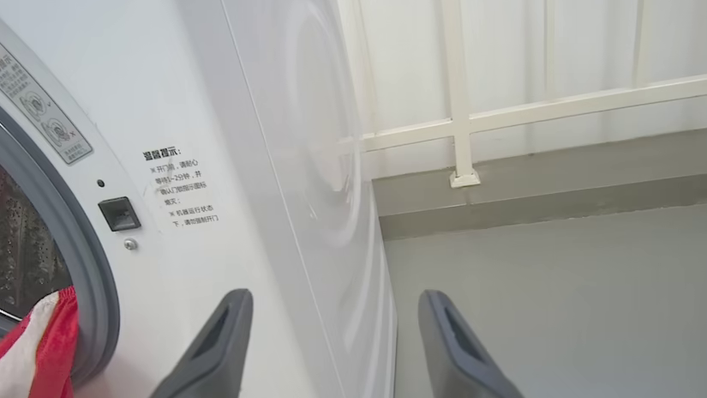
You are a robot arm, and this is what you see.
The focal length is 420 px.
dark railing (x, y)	not visible
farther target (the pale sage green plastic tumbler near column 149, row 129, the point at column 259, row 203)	not in frame
